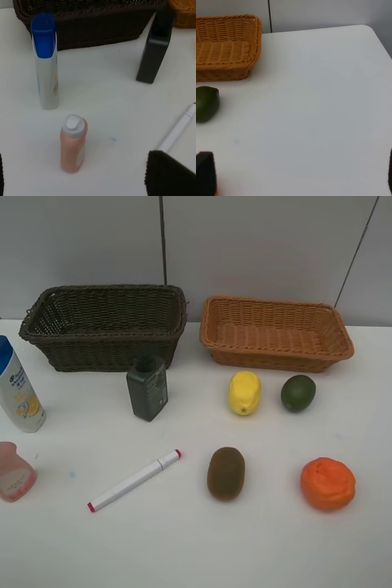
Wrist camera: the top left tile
[request] What direction, left or right, puts the gripper in line with the marker seen at <178, 129>? Reply in plain English.
[reply] To line up with the marker seen at <178, 129>, the gripper must shift right.
[request] What direction, left or right, puts the gripper in line with the blue-capped bottle seen at <45, 61>? Reply in plain English.
[reply] To line up with the blue-capped bottle seen at <45, 61>, the gripper must shift left.
[request] What direction, left or right, puts the gripper in line with the black bottle seen at <154, 49>? Reply in plain English.
[reply] To line up with the black bottle seen at <154, 49>, the gripper must shift right.
[request] Along the line the hand is pointing, how far ahead of the fingertips does the black bottle seen at <154, 49> lie? Reply in plain English.
[reply] The black bottle seen at <154, 49> lies ahead of the gripper tips, along the gripper axis, by 312 mm.
[request] How far to go forward till I'm level with the pink bottle seen at <73, 143>? Reply in plain English.
[reply] The approach-axis offset between the TCP and the pink bottle seen at <73, 143> is 162 mm.
